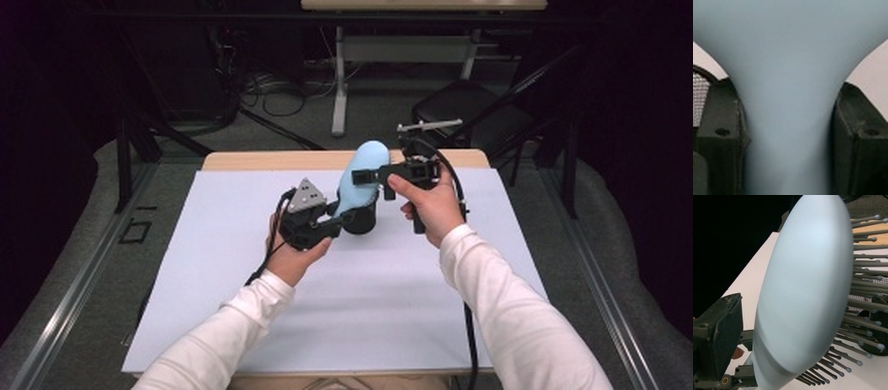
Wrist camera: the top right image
measured depth of the narrow handle at pixel <787, 187> (cm) = 9
point <820, 125> / the narrow handle at pixel <787, 187> distance (cm) = 2
point <837, 33> distance to camera (cm) = 9
